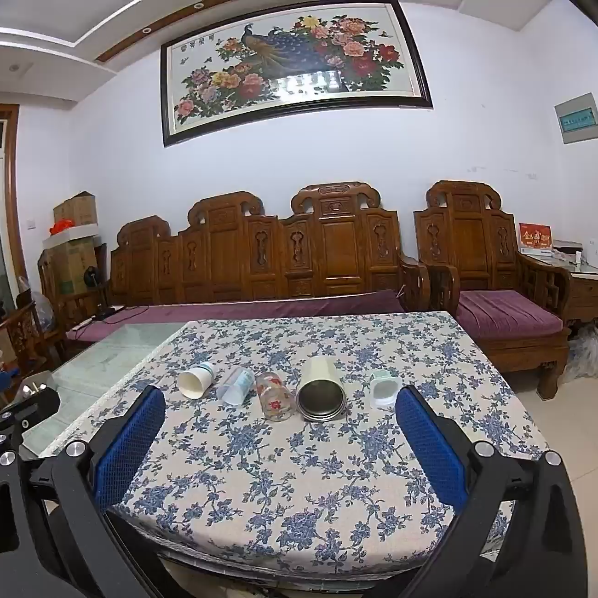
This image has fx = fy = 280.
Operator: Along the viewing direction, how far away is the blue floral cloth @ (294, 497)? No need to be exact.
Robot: 34 cm
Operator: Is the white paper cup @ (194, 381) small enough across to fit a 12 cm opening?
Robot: Yes
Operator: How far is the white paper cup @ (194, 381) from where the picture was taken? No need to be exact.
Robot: 59 cm
